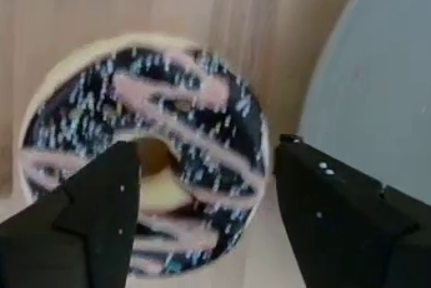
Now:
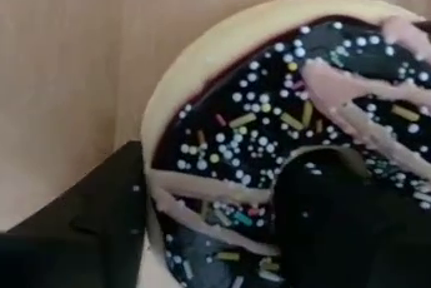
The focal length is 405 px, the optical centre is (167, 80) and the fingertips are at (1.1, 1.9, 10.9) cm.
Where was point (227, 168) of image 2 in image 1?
[68, 145]
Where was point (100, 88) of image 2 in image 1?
out of view
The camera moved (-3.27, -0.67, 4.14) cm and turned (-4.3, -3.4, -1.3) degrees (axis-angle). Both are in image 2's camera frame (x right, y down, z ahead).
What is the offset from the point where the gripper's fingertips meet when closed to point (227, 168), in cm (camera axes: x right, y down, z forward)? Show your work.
In image 1: (68, 145)
Lens distortion: small
Without the rotation = (68, 145) rotated by (4.3, 3.4, 1.3) degrees = (93, 112)
Disparity in x = 93 - 227 = -134 px
Pixels from centre = 93 - 167 = -74 px
Depth = (focal length * move right - pixels from centre * move ahead) / disparity = (405 * (-3.27) - (-74) * 4.14) / (-134) = (-1324.35 - (-306.36)) / (-134) = -1017.99 / (-134) = 7.6 cm
Right of the camera = (x - centre x) * depth / focal length = (227 - 167) * 7.6 / 405 = 1.1 cm
Down from the camera = (y - centre y) * depth / focal length = (168 - 80) * 7.6 / 405 = 1.7 cm
Offset = (right, down, depth) - fingertips = (1.1, 1.7, 7.6) - (1.1, 1.9, 10.9) = (0.0, -0.2, -3.3) cm
If I closed now, would that point be between the fingertips? maybe
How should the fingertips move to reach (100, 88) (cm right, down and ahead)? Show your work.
In image 1: out of view, so can't triangulate
Depth ~ 10.1 cm
Right of the camera = (x - centre x) * depth / focal length = (100 - 167) * 10.1 / 405 = -1.7 cm
Down from the camera = (y - centre y) * depth / focal length = (88 - 80) * 10.1 / 405 = 0.2 cm
Offset = (right, down, depth) - fingertips = (-1.7, 0.2, 10.1) - (1.1, 1.9, 10.9) = (-2.8, -1.7, -0.8) cm
If I closed now, would that point be between the fingertips? no
